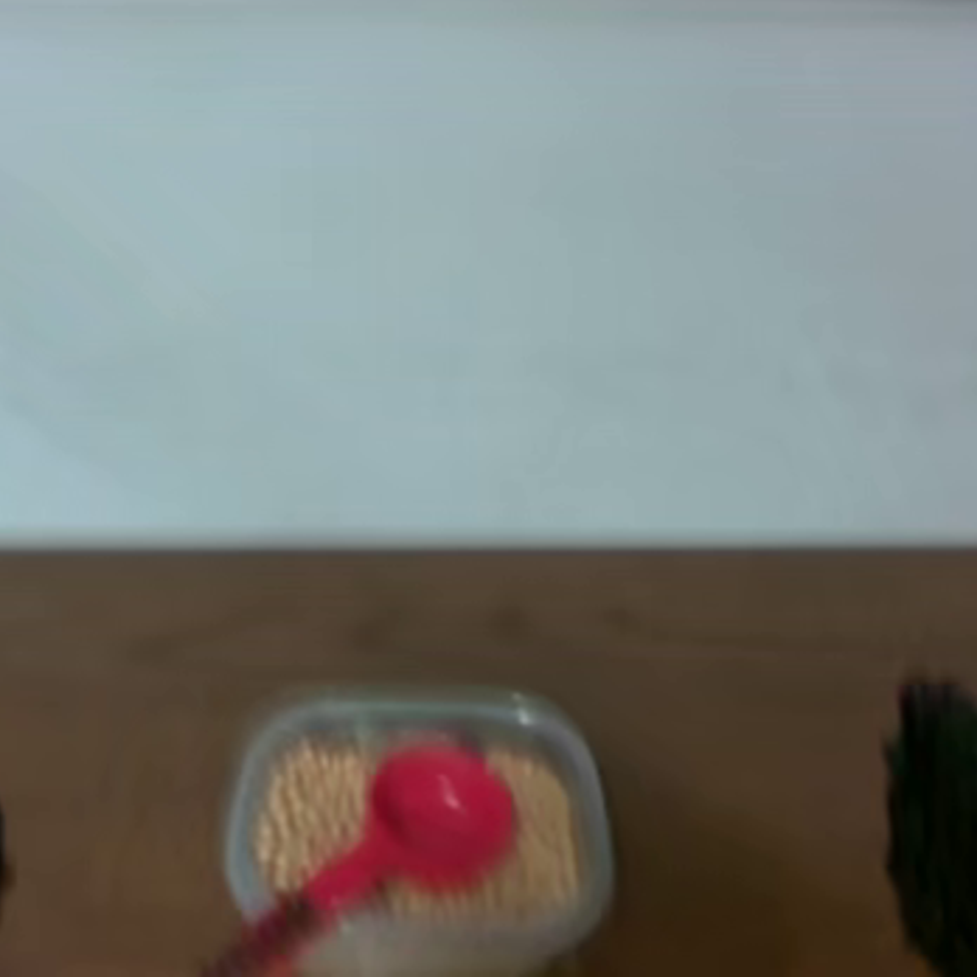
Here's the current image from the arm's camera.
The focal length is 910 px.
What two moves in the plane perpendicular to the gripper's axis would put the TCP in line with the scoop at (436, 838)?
9 mm right, then 232 mm down.

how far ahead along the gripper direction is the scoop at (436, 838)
213 mm.

